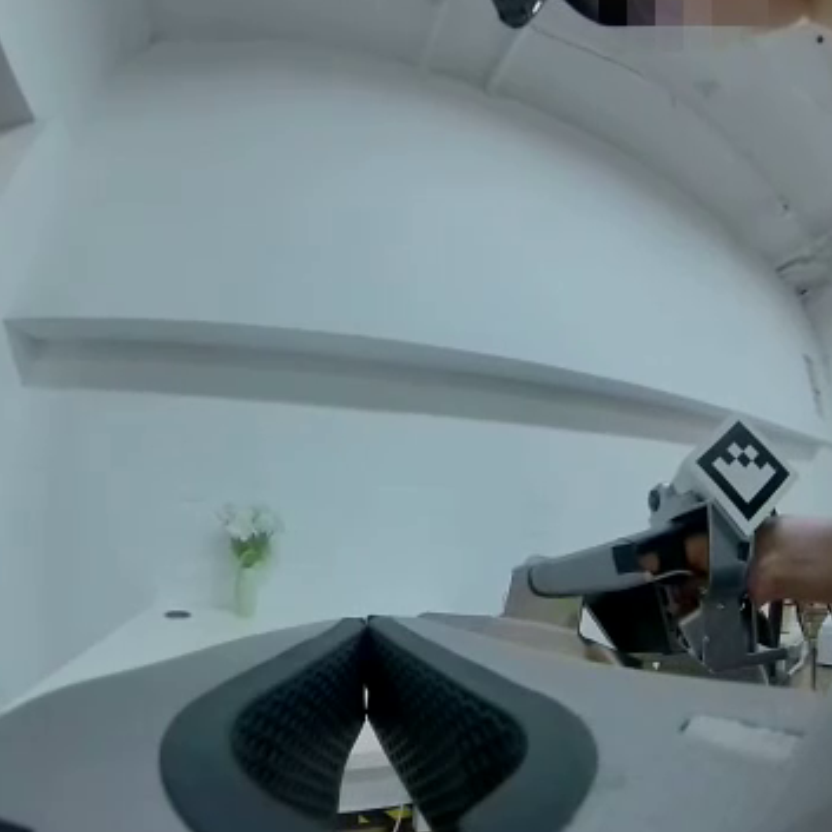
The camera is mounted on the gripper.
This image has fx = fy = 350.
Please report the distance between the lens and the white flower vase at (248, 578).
834 mm.

